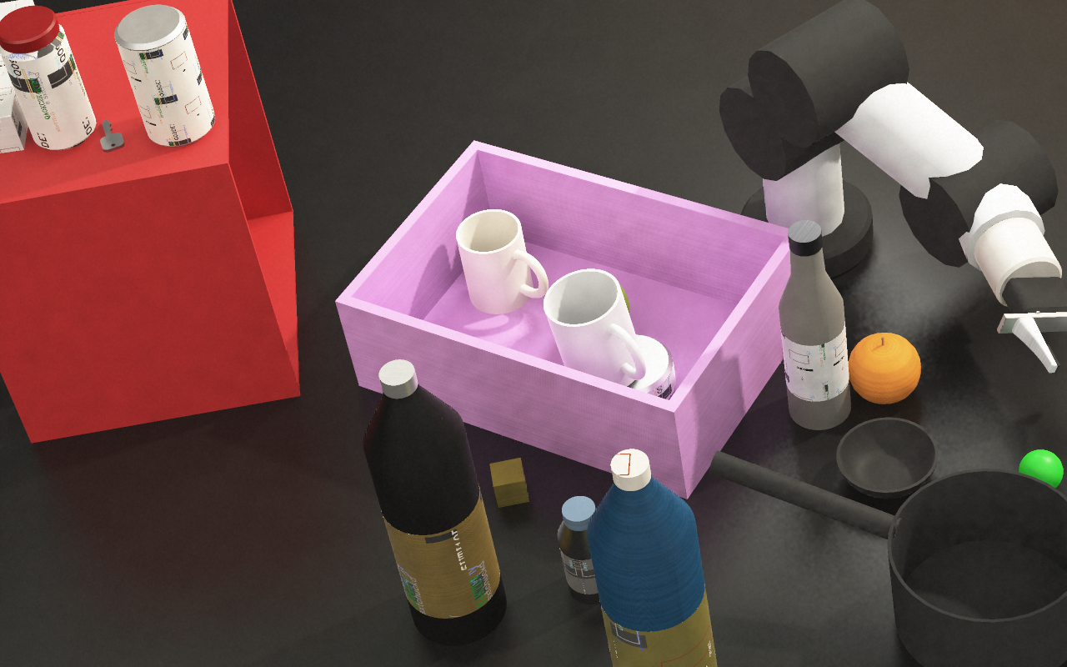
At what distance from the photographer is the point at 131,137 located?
220.0cm

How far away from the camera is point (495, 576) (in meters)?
2.088

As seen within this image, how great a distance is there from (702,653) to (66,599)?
64.9 centimetres

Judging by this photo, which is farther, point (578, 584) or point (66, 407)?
point (66, 407)

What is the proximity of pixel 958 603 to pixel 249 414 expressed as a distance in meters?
0.746

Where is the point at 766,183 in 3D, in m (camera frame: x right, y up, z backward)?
(0.235, 0.151, -2.347)

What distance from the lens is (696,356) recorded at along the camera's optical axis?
232.0 centimetres

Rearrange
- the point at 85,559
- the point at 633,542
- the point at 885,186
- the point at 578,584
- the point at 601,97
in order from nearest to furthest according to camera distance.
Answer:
the point at 633,542 → the point at 578,584 → the point at 85,559 → the point at 885,186 → the point at 601,97

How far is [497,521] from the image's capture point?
2207 mm

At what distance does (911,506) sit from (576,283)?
1.340ft

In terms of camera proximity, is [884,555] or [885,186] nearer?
[884,555]

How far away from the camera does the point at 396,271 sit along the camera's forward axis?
2.343m

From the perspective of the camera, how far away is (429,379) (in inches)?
90.04

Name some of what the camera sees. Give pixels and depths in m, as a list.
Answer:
- key [111,138]: 2.197 m
- jar [46,78]: 2.136 m

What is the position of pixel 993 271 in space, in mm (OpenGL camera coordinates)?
(431, 58, -2181)

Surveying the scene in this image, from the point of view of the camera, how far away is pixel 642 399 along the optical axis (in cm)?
212.6

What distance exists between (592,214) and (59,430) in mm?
586

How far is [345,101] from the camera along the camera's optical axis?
2.703 m
